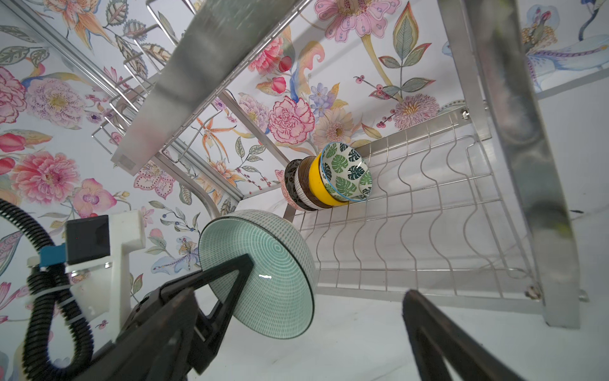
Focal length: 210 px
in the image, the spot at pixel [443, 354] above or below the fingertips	Below
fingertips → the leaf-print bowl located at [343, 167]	38.1 cm
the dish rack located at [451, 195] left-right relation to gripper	Right
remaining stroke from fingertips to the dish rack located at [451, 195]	23.3 cm
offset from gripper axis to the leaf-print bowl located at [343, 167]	Right: 9.5 cm / down: 8.7 cm
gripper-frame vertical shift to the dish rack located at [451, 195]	Down: 7.8 cm
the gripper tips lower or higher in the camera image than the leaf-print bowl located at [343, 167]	Lower
